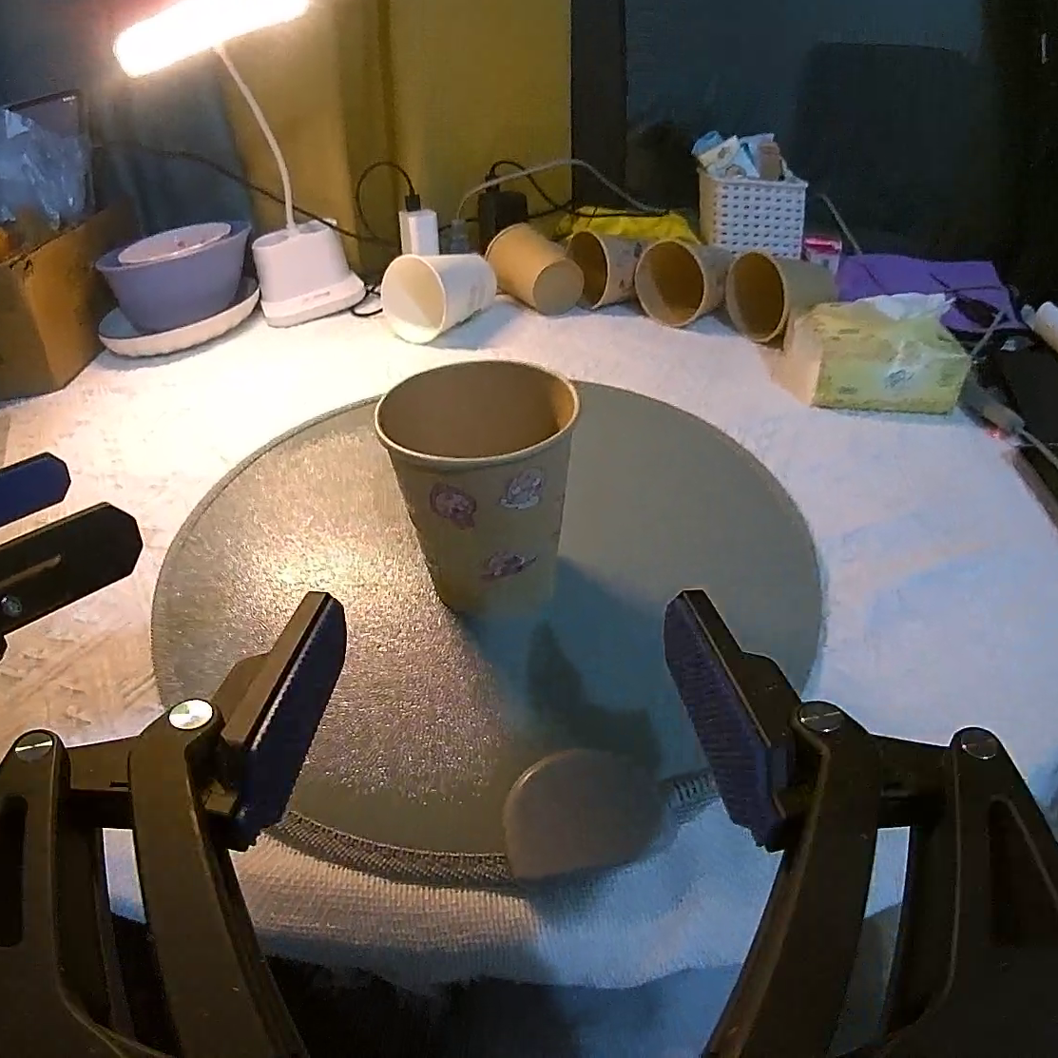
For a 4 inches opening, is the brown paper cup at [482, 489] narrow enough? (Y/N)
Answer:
Y
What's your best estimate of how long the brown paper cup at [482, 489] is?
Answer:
Taking its longest dimension, the brown paper cup at [482, 489] measures about 3.9 inches.
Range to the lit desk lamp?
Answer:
The estimated depth of the lit desk lamp from the camera is 21.3 inches.
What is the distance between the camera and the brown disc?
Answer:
Relative to the camera, the brown disc sits at a depth of 5.9 inches.
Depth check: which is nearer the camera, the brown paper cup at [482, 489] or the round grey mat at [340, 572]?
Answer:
Weighing the brown paper cup at [482, 489] against the round grey mat for camera distance, the nearer is the brown paper cup.
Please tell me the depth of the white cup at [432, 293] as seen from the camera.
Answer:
The estimated depth of the white cup at [432, 293] from the camera is 17.5 inches.
